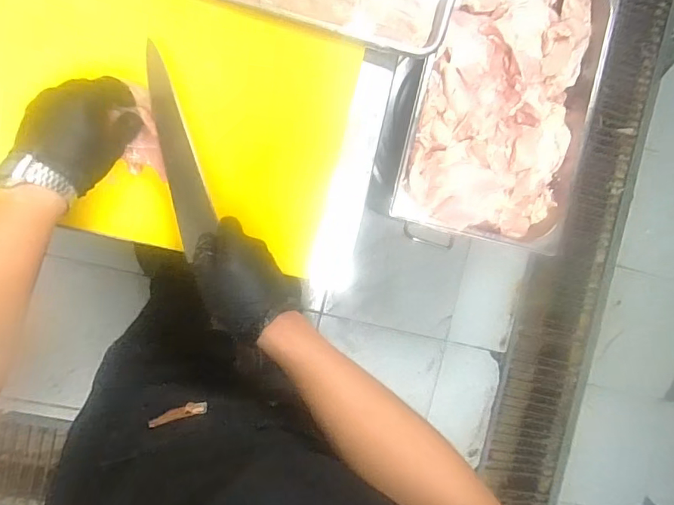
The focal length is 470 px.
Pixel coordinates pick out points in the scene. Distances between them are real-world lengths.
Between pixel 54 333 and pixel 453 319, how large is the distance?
3.878 ft

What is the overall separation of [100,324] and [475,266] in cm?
113.7

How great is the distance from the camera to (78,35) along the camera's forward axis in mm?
554

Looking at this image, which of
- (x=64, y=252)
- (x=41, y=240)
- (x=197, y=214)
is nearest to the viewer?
(x=41, y=240)

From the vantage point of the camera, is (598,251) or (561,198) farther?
(598,251)

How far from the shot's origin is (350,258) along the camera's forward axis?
1.420 metres

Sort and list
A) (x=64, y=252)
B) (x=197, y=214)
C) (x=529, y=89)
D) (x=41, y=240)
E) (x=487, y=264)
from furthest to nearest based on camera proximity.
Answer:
(x=487, y=264) → (x=64, y=252) → (x=529, y=89) → (x=197, y=214) → (x=41, y=240)

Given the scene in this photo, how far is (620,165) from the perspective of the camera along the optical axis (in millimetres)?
1561

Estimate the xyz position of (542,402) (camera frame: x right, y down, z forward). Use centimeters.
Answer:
(71.7, 51.8, 165.6)

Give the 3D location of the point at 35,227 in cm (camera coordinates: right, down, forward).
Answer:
(-24.5, -2.1, 39.3)

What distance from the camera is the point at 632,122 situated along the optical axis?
1561mm

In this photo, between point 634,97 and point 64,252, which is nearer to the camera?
point 64,252

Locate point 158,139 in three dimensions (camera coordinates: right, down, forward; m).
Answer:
(-0.195, -0.125, 0.520)

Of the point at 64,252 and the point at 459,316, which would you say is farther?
the point at 459,316

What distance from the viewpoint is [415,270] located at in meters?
1.415

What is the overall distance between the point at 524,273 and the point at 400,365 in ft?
1.621

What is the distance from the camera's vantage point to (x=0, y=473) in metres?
1.371

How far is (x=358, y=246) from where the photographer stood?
141.0 cm

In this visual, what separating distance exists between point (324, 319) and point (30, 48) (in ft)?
3.436

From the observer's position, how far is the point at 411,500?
0.383 m

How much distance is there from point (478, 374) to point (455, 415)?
0.473 feet

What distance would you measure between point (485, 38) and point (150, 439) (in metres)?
0.802

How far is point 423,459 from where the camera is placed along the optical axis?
1.302 feet
